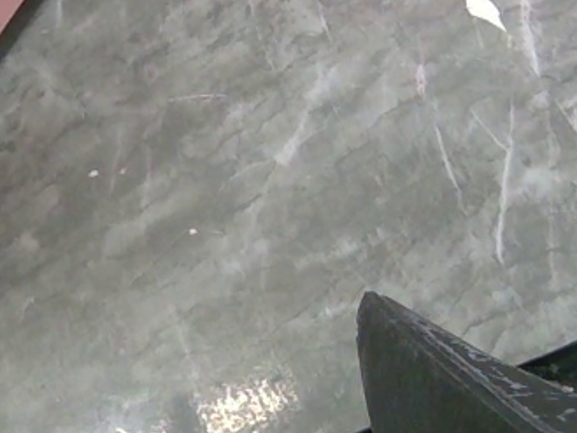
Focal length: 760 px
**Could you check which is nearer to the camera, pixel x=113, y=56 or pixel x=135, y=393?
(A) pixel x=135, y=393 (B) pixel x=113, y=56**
A

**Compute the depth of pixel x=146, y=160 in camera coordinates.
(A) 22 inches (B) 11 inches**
B

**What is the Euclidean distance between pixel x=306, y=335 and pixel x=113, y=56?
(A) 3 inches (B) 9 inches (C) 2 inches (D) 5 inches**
D

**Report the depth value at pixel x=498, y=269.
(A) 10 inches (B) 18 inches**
A

